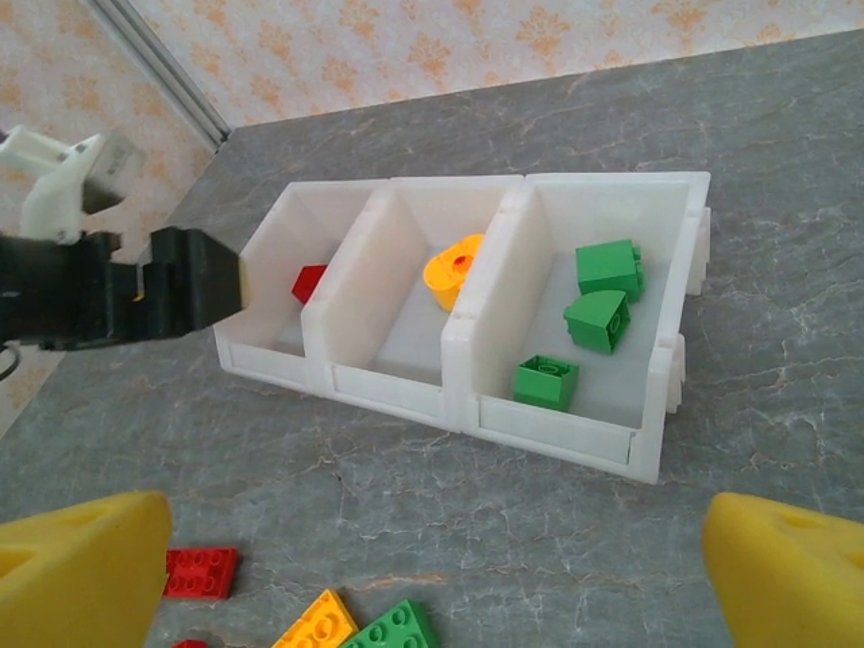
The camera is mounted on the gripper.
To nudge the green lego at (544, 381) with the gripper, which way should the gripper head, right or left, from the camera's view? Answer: right
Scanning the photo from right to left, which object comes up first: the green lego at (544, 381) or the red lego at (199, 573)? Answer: the green lego
